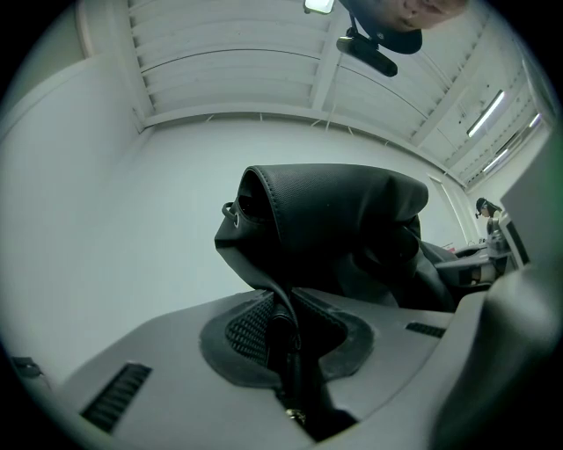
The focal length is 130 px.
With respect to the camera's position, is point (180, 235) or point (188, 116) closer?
point (180, 235)

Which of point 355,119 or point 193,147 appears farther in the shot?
point 355,119

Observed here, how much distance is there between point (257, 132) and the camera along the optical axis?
108.7cm

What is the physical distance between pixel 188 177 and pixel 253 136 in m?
0.662

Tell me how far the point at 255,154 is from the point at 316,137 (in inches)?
26.35

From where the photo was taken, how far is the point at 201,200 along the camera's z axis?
73.0cm

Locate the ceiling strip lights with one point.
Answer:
(486, 113)

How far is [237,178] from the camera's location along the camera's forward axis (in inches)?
32.60

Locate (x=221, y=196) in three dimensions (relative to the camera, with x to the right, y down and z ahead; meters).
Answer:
(-0.362, -0.167, 0.758)

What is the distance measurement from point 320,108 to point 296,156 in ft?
2.207

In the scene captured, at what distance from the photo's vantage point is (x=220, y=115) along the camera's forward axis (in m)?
1.104

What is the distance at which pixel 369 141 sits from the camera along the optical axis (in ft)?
4.428

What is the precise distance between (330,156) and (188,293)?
1378 mm

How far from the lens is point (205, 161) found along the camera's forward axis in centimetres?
86.8

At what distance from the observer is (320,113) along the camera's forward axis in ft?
3.620

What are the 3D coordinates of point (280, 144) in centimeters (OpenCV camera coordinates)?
(-0.6, -68.0, 103.7)

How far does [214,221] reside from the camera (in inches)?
27.02
